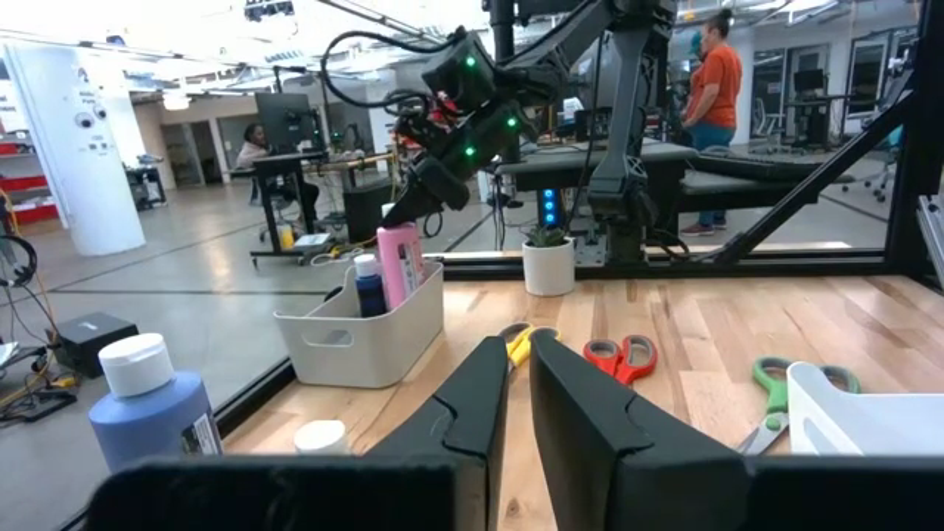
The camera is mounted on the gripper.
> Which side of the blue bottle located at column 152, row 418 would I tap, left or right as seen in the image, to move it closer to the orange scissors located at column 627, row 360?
left
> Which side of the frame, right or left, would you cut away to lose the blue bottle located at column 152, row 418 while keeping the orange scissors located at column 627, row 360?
left
